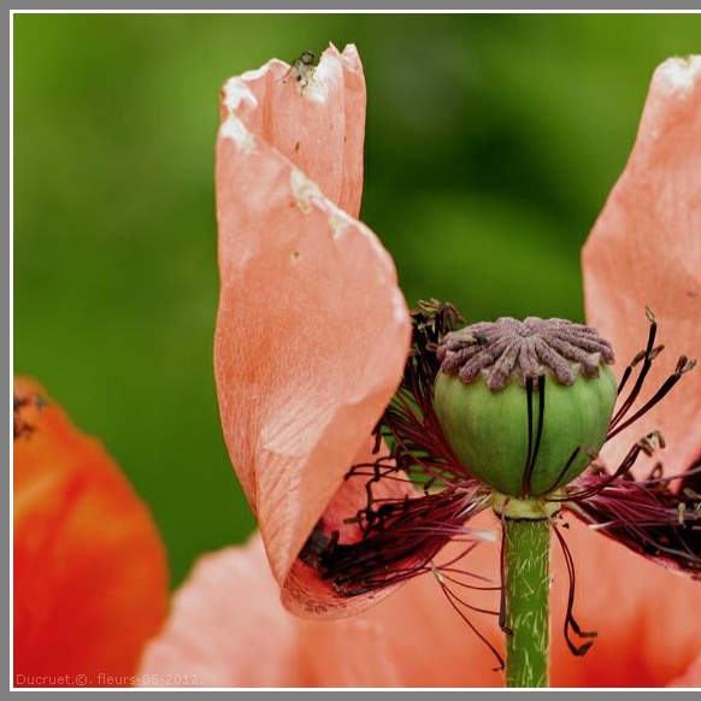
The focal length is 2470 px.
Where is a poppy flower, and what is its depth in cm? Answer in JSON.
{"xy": [678, 619], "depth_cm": 37.9}
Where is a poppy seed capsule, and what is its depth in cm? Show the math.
Position in the image: (525, 401)
Edge pixels: (436, 380), (610, 423)
Size in pixels = √((610 − 436)² + (423 − 380)²) = 179 px
Actual size ≈ 2.2 cm
Distance from the camera = focal length × actual size ÷ size in pixels = 2470 × 2.2 ÷ 179 = 30.4 cm
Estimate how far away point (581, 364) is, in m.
0.31
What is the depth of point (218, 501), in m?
0.51
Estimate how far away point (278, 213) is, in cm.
29.3
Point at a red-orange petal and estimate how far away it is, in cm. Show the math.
Position in the image: (301, 307)
Edge pixels: (287, 66), (311, 616)
Size in pixels = √((311 − 287)² + (616 − 66)²) = 551 px
Actual size ≈ 6.7 cm
Distance from the camera = focal length × actual size ÷ size in pixels = 2470 × 6.7 ÷ 551 = 30.0 cm
